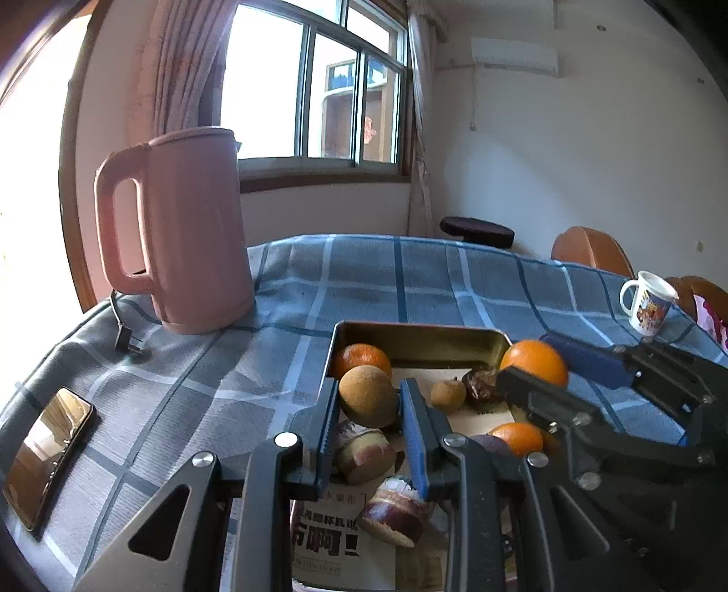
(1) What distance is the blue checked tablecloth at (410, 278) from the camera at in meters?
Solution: 0.386
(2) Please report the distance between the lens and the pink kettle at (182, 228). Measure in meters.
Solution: 0.236
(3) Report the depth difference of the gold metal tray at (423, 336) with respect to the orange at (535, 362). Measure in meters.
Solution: 0.122
